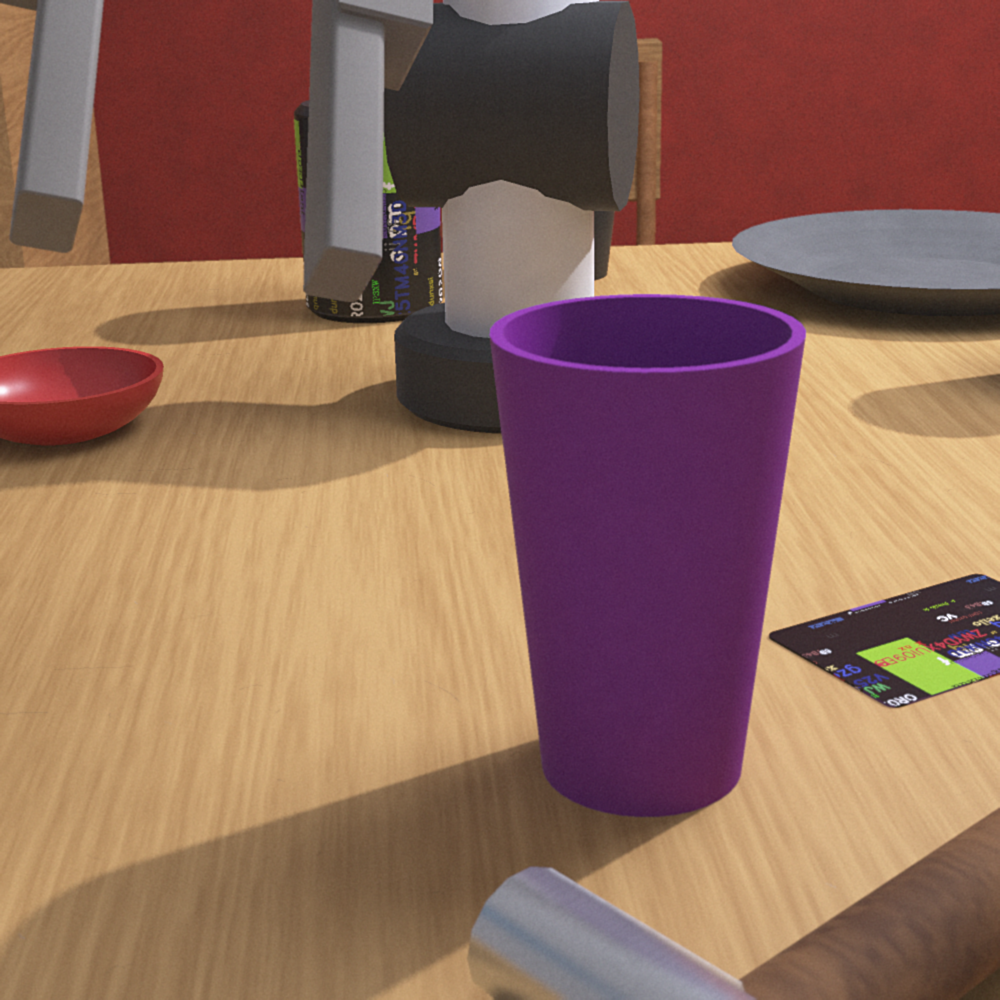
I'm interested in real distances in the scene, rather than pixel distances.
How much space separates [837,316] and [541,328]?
477mm

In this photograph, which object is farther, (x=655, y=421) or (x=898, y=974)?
(x=655, y=421)

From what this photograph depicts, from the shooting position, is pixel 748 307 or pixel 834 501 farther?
pixel 834 501

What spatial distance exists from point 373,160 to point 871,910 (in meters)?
0.197

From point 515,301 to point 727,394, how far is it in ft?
1.075

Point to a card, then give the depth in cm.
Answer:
(908, 641), 45.5 cm

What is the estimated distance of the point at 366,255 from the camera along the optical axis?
0.355 m

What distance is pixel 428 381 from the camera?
25.66 inches

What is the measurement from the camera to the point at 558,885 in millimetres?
300

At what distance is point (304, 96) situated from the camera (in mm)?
2781

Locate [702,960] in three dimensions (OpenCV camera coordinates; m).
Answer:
(0.036, 0.082, 0.282)

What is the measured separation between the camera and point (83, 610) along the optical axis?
0.490 meters

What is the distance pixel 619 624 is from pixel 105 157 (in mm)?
2626

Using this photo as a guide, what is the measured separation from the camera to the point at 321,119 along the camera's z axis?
37.3 centimetres

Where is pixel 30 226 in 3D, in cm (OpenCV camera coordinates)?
(-10.2, -5.9, 34.2)

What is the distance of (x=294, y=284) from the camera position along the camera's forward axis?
92.1cm

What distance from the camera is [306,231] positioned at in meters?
0.374
